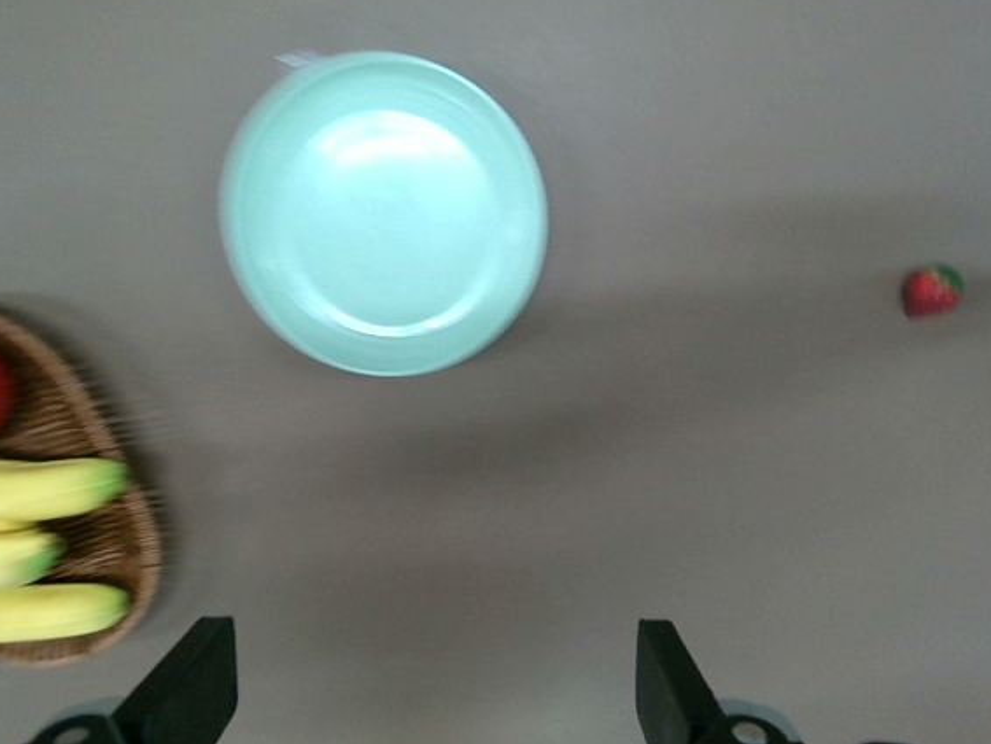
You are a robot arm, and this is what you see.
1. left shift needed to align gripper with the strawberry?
no
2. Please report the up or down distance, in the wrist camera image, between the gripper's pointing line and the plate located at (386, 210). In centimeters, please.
up: 14.5
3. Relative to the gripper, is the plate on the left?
yes
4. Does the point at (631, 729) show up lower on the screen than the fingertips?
yes
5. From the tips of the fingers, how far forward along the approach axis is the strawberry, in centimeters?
28.8
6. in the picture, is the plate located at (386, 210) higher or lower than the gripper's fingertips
higher
